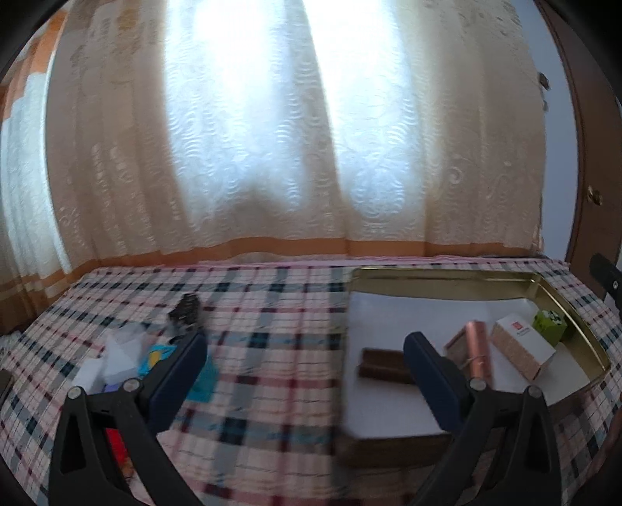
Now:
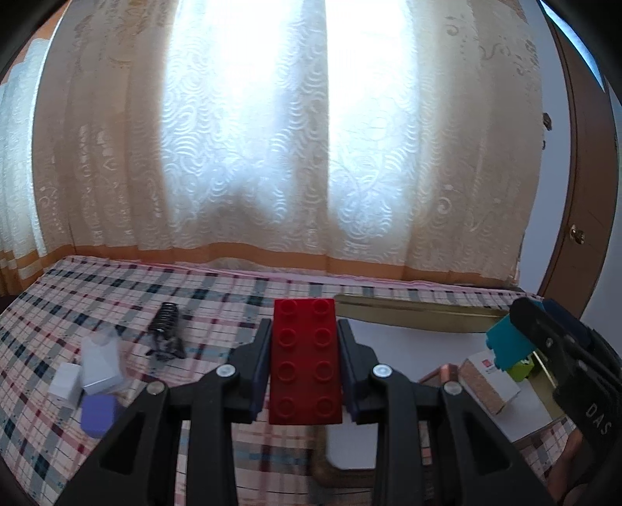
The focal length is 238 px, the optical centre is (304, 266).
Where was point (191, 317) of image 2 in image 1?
[214, 308]
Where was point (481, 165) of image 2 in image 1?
[484, 130]
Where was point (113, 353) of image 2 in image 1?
[136, 347]
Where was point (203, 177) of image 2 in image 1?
[215, 177]
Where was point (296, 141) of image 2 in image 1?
[299, 129]
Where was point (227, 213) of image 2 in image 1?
[243, 208]
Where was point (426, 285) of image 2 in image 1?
[449, 258]
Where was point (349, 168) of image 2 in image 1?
[355, 149]
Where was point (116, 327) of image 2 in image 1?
[141, 324]
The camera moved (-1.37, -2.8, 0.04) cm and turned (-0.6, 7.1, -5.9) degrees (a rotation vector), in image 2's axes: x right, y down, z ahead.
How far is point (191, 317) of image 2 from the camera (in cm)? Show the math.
In image 1: (214, 308)
Lens distortion: too large to triangulate
Depth by eye ≈ 27.9 cm
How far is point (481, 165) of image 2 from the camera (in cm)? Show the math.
In image 1: (484, 130)
Lens distortion: too large to triangulate
Depth by eye ≈ 30.1 cm
